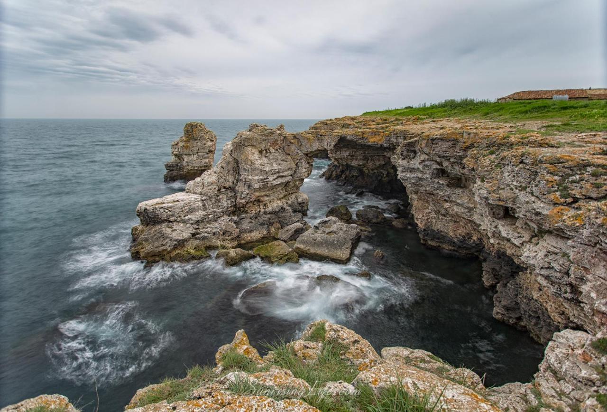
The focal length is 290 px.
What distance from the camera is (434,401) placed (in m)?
5.05

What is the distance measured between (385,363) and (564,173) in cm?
1024

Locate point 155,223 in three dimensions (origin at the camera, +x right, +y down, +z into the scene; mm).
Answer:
(-11714, 1373, 23359)

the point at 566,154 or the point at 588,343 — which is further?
the point at 566,154

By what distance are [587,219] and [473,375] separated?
636 centimetres

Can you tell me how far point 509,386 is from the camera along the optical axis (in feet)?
29.6

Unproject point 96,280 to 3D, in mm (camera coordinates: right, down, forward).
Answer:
(-14723, 5313, 20953)

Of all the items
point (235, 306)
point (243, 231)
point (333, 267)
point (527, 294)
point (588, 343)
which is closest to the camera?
point (588, 343)

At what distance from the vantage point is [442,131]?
19.4 m

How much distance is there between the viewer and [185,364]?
1404 centimetres

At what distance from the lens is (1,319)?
56.9 feet

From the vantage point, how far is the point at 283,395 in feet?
17.1

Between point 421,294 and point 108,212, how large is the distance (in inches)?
1351

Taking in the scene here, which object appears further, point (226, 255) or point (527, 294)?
point (226, 255)

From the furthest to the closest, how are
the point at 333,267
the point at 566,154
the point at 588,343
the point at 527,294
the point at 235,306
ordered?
the point at 333,267, the point at 235,306, the point at 527,294, the point at 566,154, the point at 588,343

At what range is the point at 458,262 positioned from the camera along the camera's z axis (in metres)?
21.9

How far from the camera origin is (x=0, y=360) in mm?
14539

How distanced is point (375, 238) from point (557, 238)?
15247mm

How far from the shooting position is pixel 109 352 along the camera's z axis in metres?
15.0

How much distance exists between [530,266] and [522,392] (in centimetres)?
623

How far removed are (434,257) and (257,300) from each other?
13842 mm

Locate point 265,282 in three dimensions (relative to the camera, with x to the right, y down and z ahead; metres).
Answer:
(-2.58, 5.17, 19.88)

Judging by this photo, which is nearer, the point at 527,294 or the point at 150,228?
the point at 527,294
